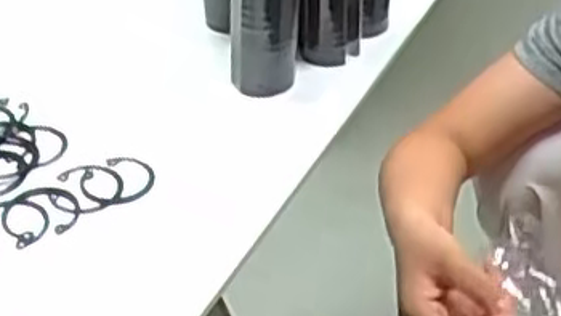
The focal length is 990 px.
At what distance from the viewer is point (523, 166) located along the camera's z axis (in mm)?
965

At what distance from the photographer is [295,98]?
1.923ft

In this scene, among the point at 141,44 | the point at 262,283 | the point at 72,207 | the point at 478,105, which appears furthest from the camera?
the point at 262,283

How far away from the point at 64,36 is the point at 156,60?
95 mm

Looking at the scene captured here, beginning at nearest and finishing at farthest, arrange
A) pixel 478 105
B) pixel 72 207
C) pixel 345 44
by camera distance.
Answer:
pixel 72 207 → pixel 345 44 → pixel 478 105

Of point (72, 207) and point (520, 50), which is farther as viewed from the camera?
point (520, 50)

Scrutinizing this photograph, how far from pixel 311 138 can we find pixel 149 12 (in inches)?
8.71

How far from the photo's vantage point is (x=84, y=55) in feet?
2.69

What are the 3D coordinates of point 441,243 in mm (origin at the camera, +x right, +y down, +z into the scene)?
(121, 64, 744)

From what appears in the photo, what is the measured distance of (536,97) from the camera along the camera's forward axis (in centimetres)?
98.4

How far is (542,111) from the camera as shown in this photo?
0.99 m

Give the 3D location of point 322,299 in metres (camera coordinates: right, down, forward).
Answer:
(0.057, 0.189, 1.334)

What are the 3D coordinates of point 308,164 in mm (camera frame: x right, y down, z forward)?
(17, 4, 606)

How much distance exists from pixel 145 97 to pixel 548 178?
0.42 meters

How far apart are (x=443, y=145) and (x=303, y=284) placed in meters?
0.42

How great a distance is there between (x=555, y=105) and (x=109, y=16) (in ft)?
1.49

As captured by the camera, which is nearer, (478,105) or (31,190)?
(31,190)

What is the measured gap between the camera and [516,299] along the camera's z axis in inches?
27.16

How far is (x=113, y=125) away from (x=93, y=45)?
0.221ft

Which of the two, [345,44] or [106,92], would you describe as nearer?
[345,44]

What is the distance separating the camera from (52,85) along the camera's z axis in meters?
0.84

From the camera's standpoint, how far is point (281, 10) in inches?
20.53

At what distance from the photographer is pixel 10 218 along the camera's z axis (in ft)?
1.51
